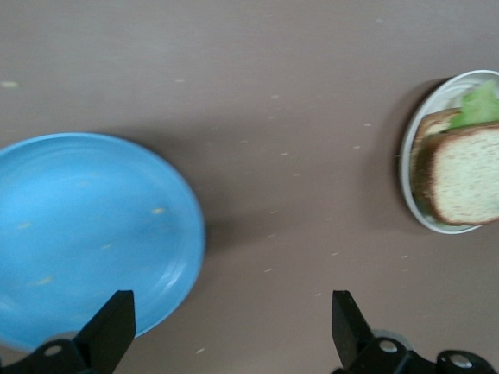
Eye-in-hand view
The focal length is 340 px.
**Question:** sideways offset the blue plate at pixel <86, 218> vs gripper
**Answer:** Measured sideways from the fingers, the position of the blue plate is 5.5 inches to the left.

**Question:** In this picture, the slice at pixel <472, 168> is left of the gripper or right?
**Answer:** Relative to the end effector, the slice at pixel <472, 168> falls on the right.

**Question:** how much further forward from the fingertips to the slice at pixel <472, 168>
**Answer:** To be level with the slice at pixel <472, 168>, the gripper must still advance 8.1 inches.

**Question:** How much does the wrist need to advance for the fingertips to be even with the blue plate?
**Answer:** Projected onto the approach axis, the distance from the fingertips to the blue plate comes to 5.2 inches.

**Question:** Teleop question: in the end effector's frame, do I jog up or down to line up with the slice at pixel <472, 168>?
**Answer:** In the end effector's frame, the vertical direction toward the slice at pixel <472, 168> is up.

